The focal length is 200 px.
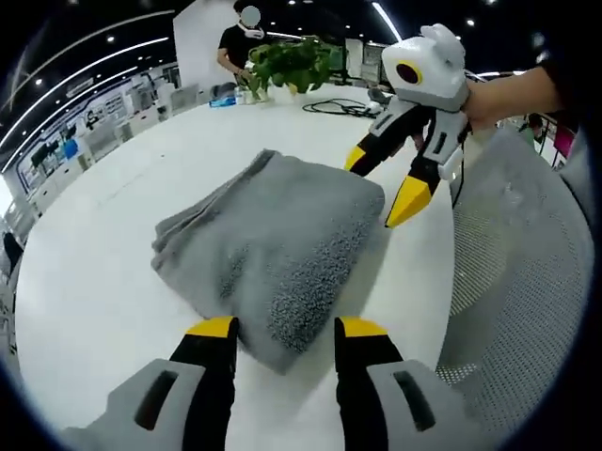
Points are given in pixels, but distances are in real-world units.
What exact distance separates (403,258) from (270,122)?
482 millimetres

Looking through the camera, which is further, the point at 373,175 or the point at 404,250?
the point at 373,175

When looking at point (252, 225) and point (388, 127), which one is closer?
point (252, 225)

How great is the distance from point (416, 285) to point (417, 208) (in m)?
0.075

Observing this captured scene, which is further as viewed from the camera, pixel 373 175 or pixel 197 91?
pixel 197 91

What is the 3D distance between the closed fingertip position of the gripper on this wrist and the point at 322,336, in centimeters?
4.0

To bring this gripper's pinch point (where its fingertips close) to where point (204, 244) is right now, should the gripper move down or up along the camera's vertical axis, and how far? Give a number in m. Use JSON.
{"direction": "up", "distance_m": 0.038}

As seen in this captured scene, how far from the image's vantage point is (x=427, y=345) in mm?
117

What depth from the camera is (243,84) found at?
651 millimetres

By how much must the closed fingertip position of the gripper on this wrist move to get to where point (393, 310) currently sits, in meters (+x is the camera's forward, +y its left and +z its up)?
(0.020, -0.085, -0.020)

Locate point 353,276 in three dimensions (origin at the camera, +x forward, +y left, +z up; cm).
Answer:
(16.9, -5.1, -4.3)

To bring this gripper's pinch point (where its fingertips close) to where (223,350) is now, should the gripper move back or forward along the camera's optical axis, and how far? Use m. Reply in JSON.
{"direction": "back", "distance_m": 0.055}

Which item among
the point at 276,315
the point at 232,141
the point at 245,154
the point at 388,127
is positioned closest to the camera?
the point at 276,315

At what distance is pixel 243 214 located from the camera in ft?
0.514

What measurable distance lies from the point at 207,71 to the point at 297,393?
138.95 inches

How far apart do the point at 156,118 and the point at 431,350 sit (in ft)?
9.812

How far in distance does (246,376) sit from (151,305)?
0.115m

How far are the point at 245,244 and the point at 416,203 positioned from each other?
13.5 centimetres

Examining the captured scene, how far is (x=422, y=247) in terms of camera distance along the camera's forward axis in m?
0.190

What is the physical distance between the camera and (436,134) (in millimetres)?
130

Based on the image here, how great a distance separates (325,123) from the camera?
1.565ft

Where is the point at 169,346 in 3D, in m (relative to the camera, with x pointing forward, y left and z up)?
(0.121, 0.107, -0.100)

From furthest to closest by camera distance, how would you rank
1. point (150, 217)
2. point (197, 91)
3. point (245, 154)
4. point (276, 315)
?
point (197, 91) > point (245, 154) > point (150, 217) > point (276, 315)

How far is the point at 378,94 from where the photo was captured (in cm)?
67.4

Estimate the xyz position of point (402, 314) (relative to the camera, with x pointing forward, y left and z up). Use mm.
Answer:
(141, -90, -74)

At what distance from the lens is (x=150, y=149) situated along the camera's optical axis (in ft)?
1.498

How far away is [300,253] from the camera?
122 millimetres
